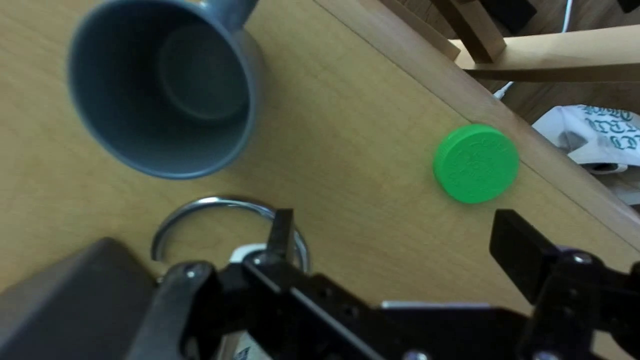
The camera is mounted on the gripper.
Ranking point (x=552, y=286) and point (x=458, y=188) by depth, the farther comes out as point (x=458, y=188).
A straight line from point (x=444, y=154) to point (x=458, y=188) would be 3.1 centimetres long.
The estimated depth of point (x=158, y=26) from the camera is 21.7 centimetres.
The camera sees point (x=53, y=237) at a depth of 31.0 centimetres.
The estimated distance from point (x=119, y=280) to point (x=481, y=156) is 29.7 centimetres.
